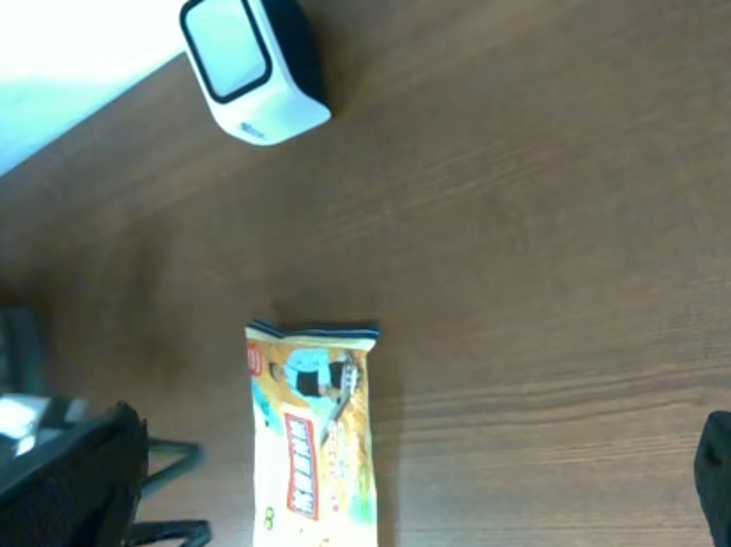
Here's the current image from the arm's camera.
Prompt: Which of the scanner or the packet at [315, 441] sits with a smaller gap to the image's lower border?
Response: the packet

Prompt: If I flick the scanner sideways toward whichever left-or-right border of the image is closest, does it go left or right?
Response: left

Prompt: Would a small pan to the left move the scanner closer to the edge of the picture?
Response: no

